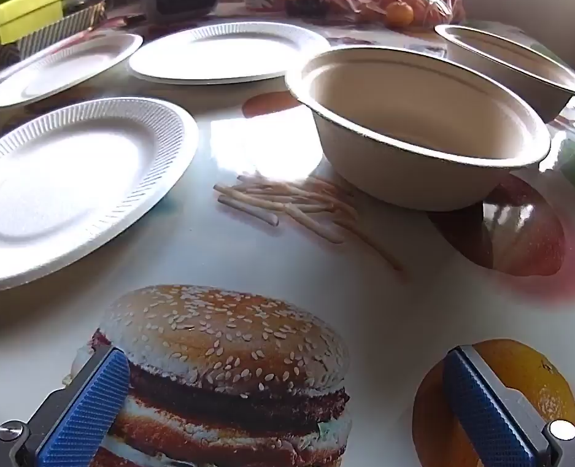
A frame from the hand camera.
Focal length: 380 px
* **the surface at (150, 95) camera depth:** 27cm.
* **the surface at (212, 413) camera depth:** 10cm.
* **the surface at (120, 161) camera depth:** 20cm.
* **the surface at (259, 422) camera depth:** 10cm.
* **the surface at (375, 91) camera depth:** 21cm.
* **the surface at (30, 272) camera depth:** 12cm.
